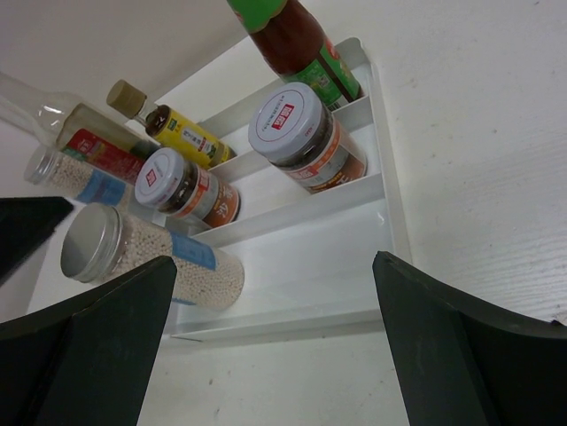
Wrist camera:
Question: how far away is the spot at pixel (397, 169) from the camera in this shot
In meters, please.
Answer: The spot at pixel (397, 169) sits about 0.295 m away.

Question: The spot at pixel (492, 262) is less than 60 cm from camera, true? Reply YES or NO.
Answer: YES

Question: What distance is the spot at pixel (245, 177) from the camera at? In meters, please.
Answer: Somewhere near 0.406 m.

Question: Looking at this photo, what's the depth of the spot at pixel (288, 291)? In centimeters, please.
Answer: Looks like 31.3 cm.

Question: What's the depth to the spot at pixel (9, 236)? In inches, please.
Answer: I'd say 8.0 in.

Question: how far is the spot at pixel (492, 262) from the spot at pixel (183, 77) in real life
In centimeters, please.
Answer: Around 60.7 cm, point to point.

